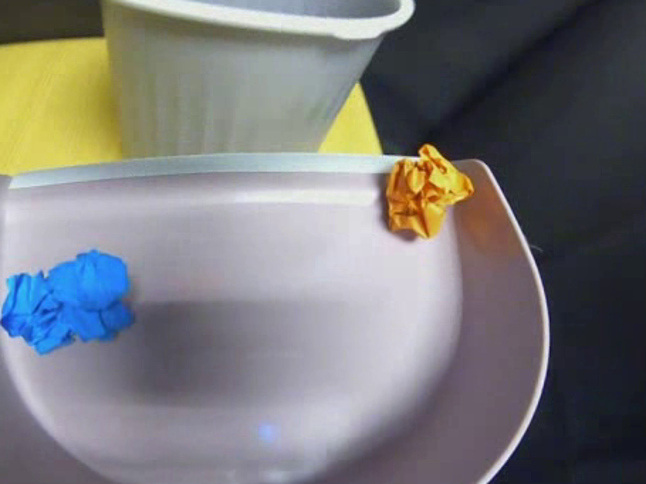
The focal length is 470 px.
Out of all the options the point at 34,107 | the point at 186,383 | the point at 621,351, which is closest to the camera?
the point at 186,383

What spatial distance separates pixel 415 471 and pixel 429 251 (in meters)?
0.096

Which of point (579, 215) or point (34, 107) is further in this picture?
point (579, 215)

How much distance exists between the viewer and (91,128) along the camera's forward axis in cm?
43.2

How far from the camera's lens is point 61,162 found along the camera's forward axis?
1.303 ft

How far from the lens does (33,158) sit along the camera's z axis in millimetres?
390

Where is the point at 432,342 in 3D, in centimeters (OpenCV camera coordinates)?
(4.2, 4.1, 16.4)

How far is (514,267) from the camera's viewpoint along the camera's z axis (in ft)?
0.521

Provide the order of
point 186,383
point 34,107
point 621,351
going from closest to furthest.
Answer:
point 186,383, point 34,107, point 621,351

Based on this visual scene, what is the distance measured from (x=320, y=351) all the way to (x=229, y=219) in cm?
6.6

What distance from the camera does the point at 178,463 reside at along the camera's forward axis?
0.418ft

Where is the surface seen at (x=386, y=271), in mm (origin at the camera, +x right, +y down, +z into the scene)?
(25, 12, 175)

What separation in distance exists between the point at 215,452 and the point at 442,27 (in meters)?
0.723

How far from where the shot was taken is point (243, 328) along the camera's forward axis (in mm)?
158

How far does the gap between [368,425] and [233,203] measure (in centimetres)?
10.6

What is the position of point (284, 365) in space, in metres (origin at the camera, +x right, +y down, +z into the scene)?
(-0.013, 0.049, 0.154)

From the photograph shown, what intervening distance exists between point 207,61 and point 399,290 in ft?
0.583

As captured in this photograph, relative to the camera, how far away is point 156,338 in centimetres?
15.0

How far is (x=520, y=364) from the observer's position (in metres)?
0.136

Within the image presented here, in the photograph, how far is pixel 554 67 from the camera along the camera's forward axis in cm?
61.2

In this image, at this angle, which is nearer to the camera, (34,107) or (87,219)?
(87,219)

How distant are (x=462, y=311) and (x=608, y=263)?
590mm

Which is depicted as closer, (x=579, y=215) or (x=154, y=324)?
(x=154, y=324)
